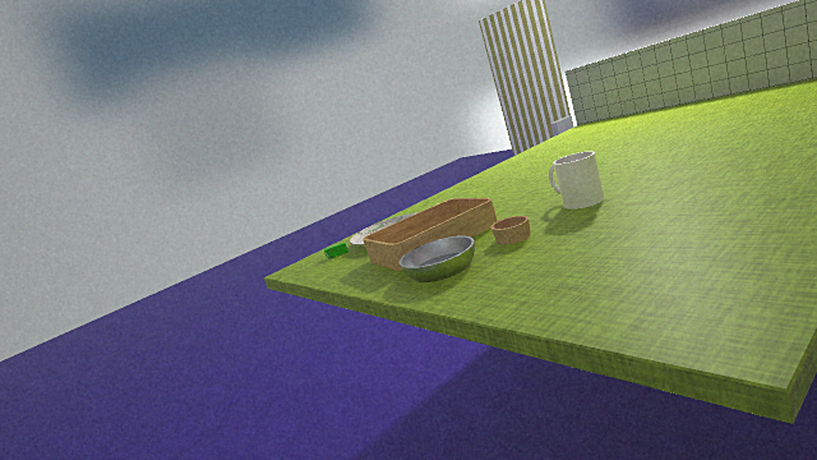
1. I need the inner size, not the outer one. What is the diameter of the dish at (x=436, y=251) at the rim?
Roughly 12.3 cm
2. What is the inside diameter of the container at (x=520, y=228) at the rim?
Roughly 5.8 cm
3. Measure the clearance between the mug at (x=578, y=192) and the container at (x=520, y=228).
Roughly 11.0 cm
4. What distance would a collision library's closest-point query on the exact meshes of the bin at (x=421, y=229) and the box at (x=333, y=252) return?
Roughly 13.5 cm
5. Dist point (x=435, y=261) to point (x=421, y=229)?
Roughly 21.6 cm
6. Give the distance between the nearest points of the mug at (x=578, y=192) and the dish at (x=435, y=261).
Roughly 22.0 cm
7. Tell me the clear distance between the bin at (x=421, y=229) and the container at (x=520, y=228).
Roughly 6.8 cm
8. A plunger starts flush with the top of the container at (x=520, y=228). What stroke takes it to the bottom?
Roughly 2.6 cm
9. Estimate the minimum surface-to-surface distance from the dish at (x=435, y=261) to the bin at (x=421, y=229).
Roughly 0.7 cm
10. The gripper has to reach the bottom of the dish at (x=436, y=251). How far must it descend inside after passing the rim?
Roughly 2.7 cm
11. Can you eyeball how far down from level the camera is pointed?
Roughly 13 degrees
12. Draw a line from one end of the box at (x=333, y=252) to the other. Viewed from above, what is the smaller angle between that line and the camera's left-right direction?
Roughly 9 degrees
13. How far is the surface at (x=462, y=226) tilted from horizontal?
Roughly 90 degrees
